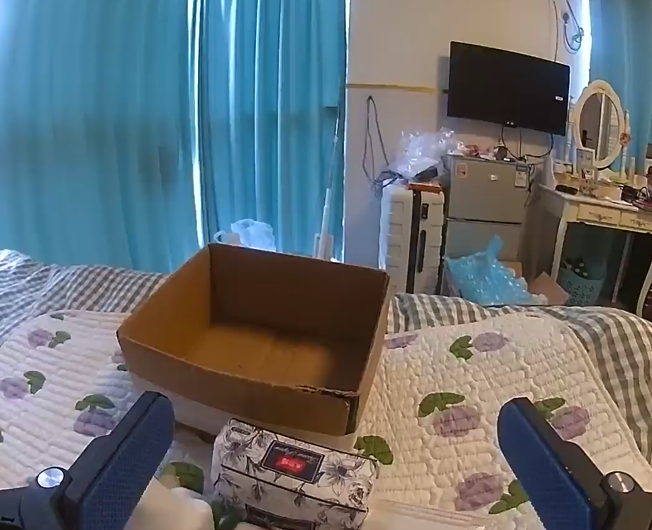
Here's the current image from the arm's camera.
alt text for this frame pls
An open cardboard box and a floral-patterned pack sit on a quilted bed between two dark gripper fingers.
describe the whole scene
It's a bedroom seen from over a bed with a floral quilt and checked bedding, with a cardboard box and a patterned pack on top and gripper fingers at the lower edges. Behind the bed are blue curtains, a white suitcase, a small grey fridge and a wall-mounted TV. A white dressing table with an oval mirror stands on the right.
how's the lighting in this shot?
Daylight glows through the curtains on the left, and the room is lit well enough to make out the main objects.
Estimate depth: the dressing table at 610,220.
about 160 centimetres
